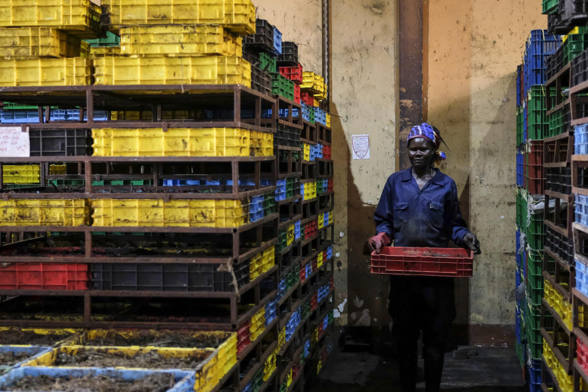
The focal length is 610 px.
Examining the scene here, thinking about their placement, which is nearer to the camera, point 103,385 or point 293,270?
point 103,385

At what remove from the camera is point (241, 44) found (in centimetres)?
514

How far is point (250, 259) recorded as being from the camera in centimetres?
501

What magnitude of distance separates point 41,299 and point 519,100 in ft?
19.9

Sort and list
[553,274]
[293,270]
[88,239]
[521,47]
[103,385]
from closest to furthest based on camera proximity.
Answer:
[103,385]
[88,239]
[553,274]
[293,270]
[521,47]

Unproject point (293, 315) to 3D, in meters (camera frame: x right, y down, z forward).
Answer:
(0.00, 1.30, 6.67)

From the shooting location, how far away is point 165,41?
475 cm

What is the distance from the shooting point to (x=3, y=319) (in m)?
5.05

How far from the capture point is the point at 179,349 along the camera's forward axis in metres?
4.19

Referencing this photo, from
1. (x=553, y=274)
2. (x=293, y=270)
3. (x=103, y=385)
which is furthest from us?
(x=293, y=270)

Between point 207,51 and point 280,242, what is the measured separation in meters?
2.11

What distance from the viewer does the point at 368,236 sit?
9.72 meters

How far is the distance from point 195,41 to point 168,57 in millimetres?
243

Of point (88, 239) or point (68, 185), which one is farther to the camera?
point (68, 185)

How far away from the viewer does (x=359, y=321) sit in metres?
9.77

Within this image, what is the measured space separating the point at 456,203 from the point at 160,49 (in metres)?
3.26

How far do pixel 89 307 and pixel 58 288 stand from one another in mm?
285

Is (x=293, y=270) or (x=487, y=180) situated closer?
(x=293, y=270)

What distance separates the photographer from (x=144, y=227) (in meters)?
4.61

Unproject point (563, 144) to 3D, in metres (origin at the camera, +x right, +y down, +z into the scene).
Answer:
(2.46, -0.47, 5.60)

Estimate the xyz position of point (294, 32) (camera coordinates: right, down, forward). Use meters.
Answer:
(0.01, -2.63, 9.88)

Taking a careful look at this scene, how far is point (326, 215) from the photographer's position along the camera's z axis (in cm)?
891

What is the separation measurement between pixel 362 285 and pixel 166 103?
510cm
